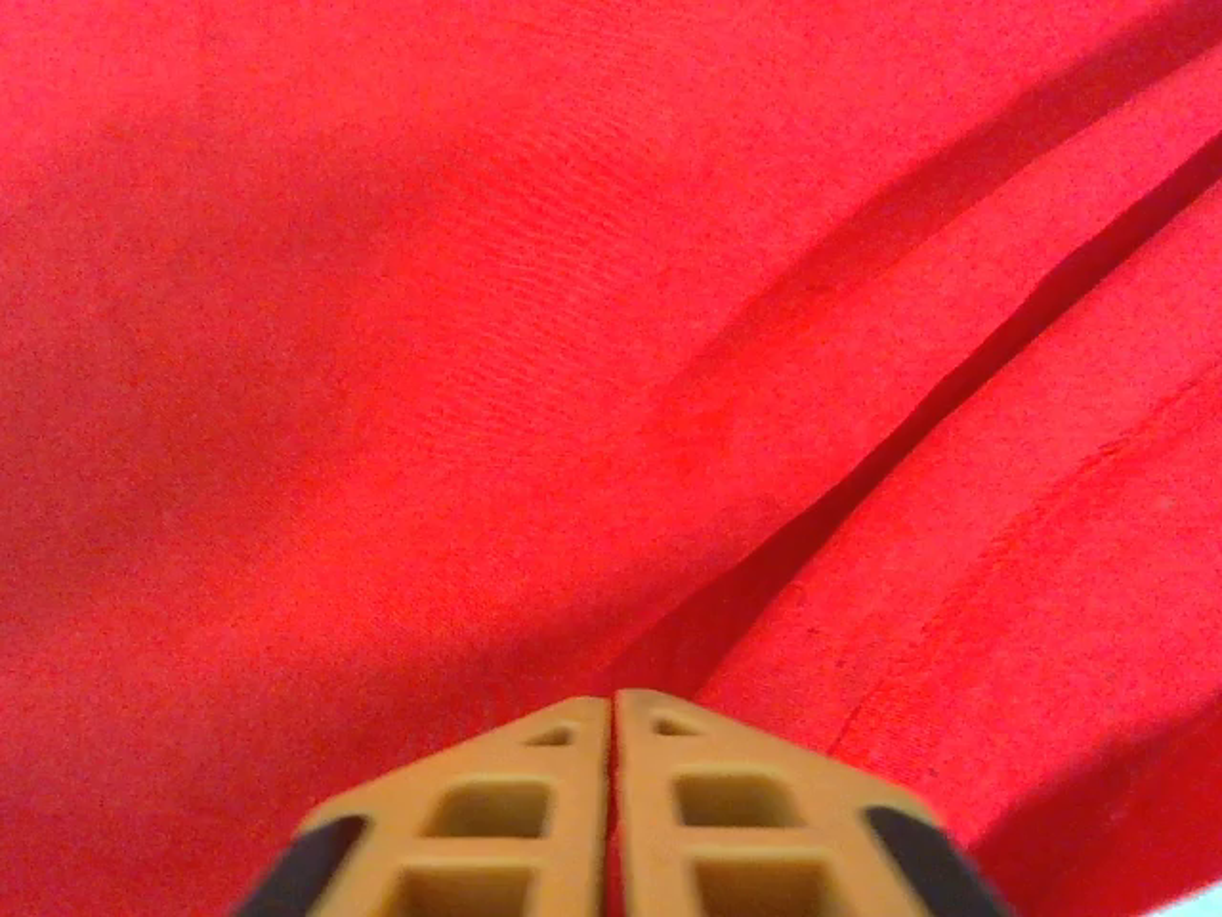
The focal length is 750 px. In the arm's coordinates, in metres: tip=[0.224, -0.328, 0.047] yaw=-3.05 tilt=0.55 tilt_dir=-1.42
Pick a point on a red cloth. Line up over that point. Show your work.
Red cloth: at (478, 344)
Going straight down, the gripper lands at: (615, 677)
Offset right in the image ≈ -0.023 m
Offset up in the image ≈ 0.055 m
Image right, in the arm's axes = (cos(yaw), sin(yaw)) = (cos(-3.05), sin(-3.05)) = (-0.996, -0.091)
Image up, in the arm's axes = (-sin(yaw), cos(yaw)) = (0.091, -0.996)
Move = offset right · image right + offset up · image up = -0.023 · (-0.996, -0.091) + 0.055 · (0.091, -0.996) = (0.028, -0.053) m
Goal = tip + move = (0.224, -0.328) + (0.028, -0.053) = (0.252, -0.381) m
Length of the move = √(0.028² + (-0.053)²) = 0.060 m
Lined up to begin with (within 0.02 m)? 0.060 ≥ 0.02, so no
